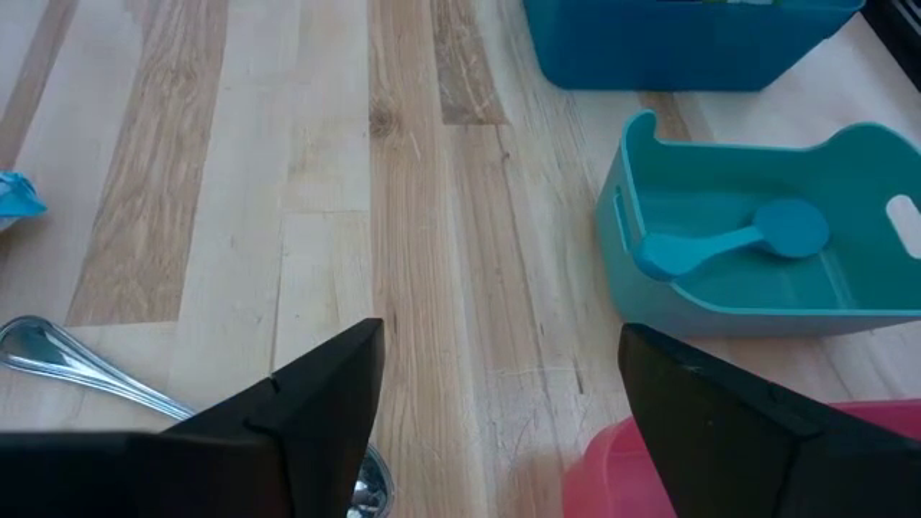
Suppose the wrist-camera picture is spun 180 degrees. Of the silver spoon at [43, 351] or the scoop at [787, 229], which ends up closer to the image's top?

the silver spoon

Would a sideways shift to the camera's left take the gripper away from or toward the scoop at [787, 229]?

away from

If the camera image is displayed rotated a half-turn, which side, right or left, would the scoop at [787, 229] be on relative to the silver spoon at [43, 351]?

left

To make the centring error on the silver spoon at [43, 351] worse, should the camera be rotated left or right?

right

